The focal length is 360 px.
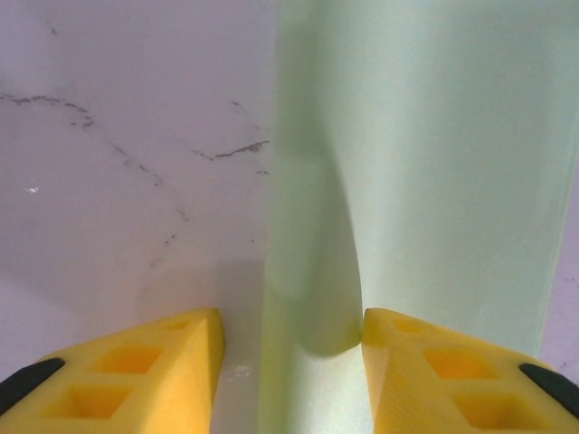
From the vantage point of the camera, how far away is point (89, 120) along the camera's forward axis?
0.077m

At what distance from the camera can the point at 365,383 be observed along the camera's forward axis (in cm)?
10.3

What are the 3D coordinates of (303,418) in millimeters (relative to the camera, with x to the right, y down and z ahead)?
(4, 59, 102)

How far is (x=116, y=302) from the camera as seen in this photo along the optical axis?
0.282 feet

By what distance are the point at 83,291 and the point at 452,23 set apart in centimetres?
11.2

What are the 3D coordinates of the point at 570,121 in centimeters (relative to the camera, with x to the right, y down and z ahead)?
(8.0, -2.7, 9.9)

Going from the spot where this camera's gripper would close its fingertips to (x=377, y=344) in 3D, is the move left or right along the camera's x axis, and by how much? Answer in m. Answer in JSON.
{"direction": "right", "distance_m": 0.019}

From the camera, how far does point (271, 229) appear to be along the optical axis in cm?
9.0

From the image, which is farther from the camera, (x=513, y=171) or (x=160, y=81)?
(x=513, y=171)

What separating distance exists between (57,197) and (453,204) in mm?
100

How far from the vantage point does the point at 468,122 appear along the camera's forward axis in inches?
3.69

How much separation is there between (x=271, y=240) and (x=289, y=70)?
4.1 centimetres

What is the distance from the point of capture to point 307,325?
0.316 feet

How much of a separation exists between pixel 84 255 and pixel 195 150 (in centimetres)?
3.6

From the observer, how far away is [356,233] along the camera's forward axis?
0.308 ft

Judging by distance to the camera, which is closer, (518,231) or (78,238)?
(78,238)

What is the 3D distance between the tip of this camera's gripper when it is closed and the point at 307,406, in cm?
2.6

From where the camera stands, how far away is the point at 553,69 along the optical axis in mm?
95

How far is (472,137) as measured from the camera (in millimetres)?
95

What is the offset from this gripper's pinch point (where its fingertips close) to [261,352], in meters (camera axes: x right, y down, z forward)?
(-0.008, 0.007, 0.000)

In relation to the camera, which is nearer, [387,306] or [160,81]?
[160,81]

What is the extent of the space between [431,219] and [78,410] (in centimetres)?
8.9

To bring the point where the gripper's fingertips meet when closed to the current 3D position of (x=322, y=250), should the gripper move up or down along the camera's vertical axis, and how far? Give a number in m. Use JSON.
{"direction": "up", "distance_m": 0.020}

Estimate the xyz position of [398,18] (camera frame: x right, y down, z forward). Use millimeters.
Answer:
(27, -48, 86)

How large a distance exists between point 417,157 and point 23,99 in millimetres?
93
